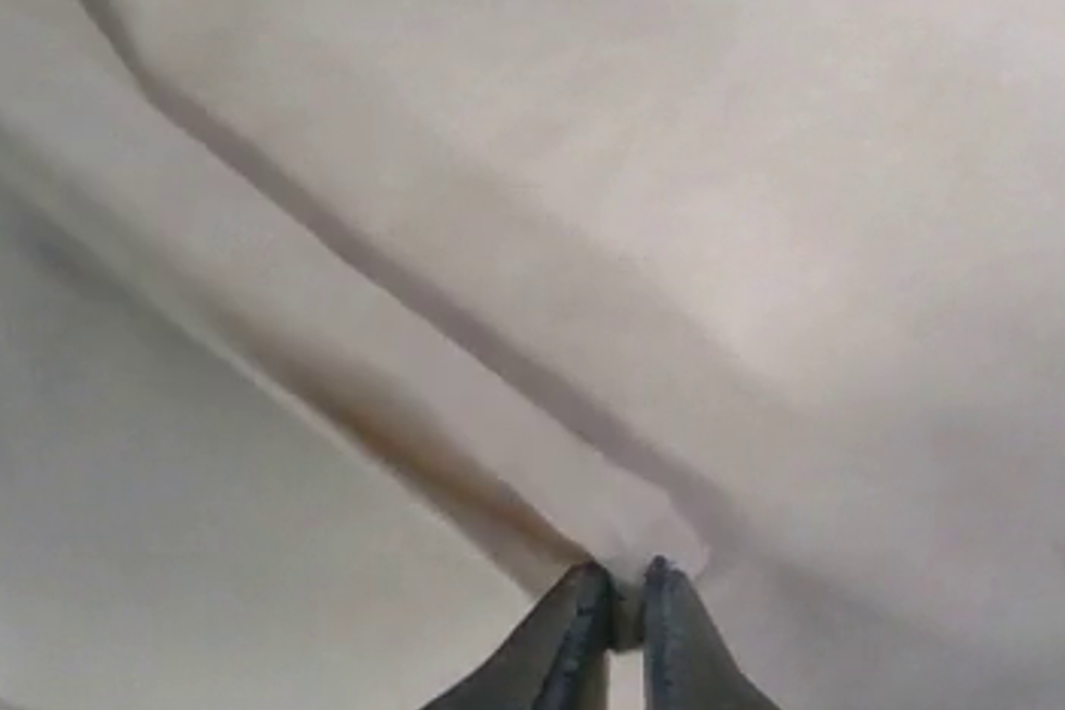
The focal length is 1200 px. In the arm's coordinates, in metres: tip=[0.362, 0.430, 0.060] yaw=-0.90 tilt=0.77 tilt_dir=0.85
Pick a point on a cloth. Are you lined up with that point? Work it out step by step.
Cloth: at (990, 189)
Where the gripper would land if it went straight down: (668, 550)
Error right in the image ≈ 0.045 m
Error up in the image ≈ 0.052 m
Image right, in the arm's axes = (cos(yaw), sin(yaw)) = (cos(-0.90), sin(-0.90)) = (0.622, -0.783)
Image up, in the arm's axes = (-sin(yaw), cos(yaw)) = (0.783, 0.622)
Move = error right × image right + error up × image up = 0.045 × (0.622, -0.783) + 0.052 × (0.783, 0.622) = (0.069, -0.003) m
New position = tip + move = (0.362, 0.430) + (0.069, -0.003) = (0.431, 0.427) m
Length of the move = √(0.069² + (-0.003)²) = 0.069 m
Lined up (within 0.02 m)? 0.069 ≥ 0.02, so no
